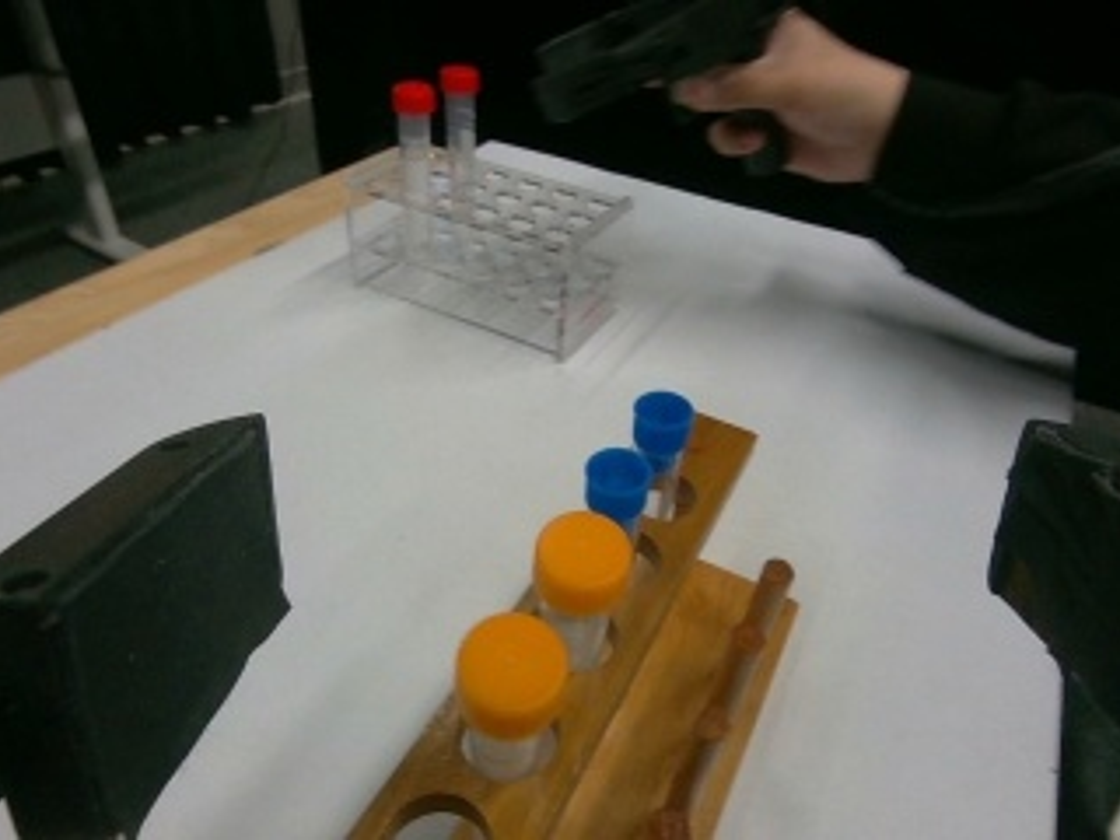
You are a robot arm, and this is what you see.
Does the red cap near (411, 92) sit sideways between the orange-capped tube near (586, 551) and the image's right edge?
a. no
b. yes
a
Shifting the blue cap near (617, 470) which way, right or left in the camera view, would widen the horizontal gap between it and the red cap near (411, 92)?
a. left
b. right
b
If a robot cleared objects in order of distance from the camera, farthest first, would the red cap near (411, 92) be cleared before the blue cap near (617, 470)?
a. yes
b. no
a
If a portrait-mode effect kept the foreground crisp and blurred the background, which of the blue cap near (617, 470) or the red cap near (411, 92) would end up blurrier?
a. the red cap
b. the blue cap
a
